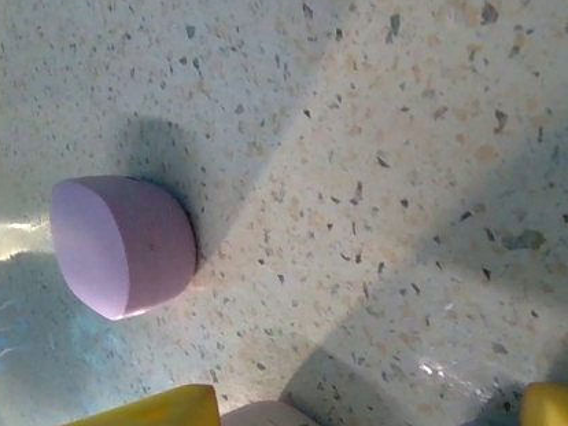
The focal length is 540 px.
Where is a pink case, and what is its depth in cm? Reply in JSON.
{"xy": [122, 237], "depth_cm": 14.5}
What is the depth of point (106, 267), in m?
0.153
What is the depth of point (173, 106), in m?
0.161
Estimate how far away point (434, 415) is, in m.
0.112
